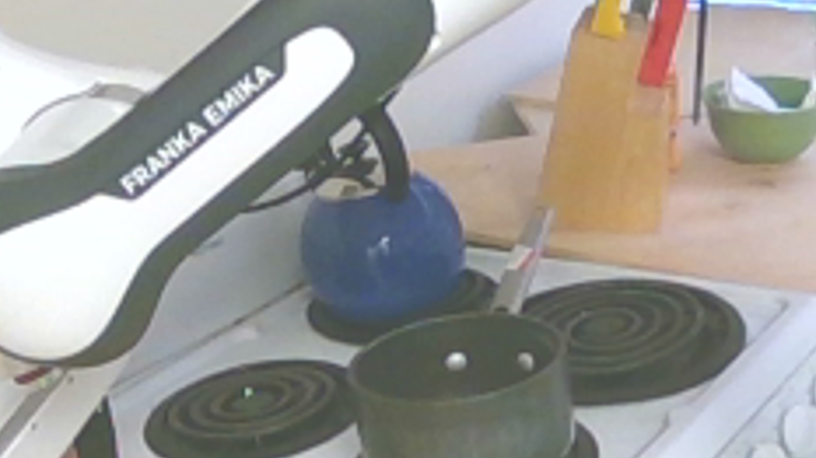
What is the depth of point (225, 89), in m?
0.576
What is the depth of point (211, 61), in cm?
57.5
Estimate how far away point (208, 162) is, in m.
0.590
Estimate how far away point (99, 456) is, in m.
0.869
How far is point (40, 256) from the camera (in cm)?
60.1
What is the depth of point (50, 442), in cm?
79.7
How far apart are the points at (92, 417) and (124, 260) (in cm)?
27.9
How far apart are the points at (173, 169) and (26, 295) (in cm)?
8.6
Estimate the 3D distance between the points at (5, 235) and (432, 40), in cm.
19.9
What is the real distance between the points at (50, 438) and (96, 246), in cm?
23.4
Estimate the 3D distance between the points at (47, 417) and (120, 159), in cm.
25.6
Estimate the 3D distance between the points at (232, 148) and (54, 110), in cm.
14.4
